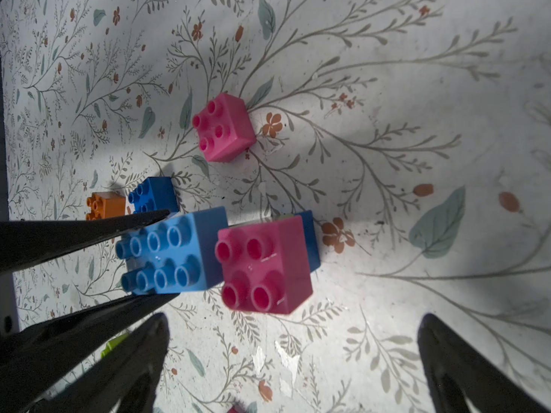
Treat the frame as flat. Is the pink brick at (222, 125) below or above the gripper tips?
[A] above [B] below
A
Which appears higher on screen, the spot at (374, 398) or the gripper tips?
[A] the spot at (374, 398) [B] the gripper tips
B
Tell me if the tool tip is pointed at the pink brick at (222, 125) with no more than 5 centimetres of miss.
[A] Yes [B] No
B
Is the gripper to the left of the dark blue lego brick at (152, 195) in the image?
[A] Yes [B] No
B
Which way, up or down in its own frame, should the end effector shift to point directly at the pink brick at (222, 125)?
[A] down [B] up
B
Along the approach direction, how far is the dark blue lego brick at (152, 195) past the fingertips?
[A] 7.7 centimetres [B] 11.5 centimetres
B
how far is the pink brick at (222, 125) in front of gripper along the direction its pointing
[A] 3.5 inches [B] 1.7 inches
A
